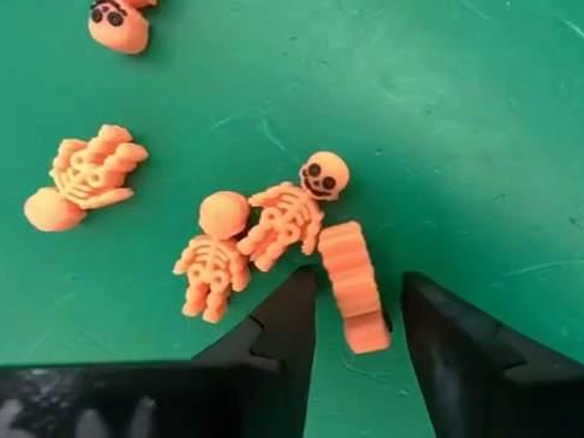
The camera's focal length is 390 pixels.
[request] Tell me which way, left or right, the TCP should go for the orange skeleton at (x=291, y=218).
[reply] left
